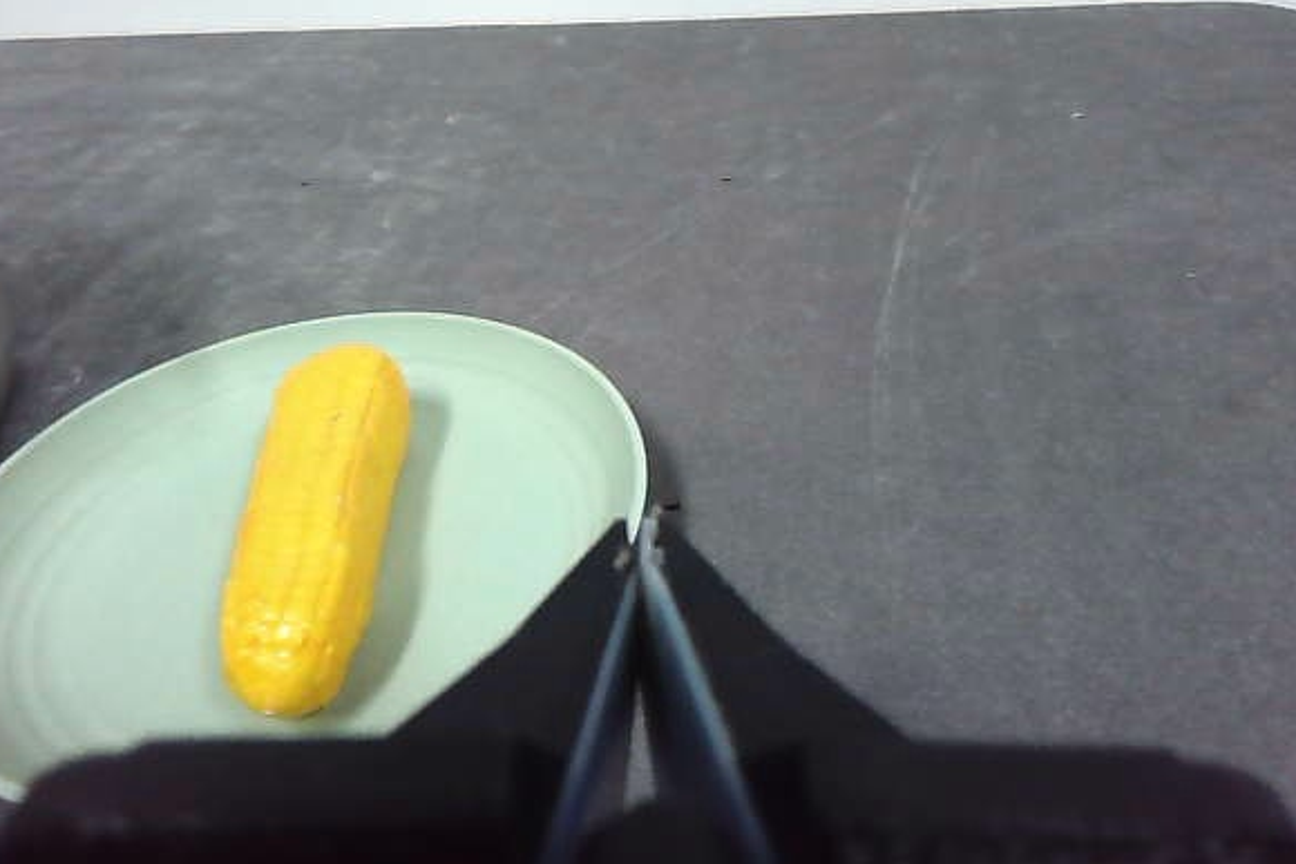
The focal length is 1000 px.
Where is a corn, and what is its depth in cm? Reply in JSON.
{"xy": [298, 599], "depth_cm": 24.2}
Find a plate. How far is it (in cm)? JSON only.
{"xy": [70, 586], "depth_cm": 29.3}
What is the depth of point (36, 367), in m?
0.40
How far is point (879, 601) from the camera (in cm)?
27.5
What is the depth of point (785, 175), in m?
0.51
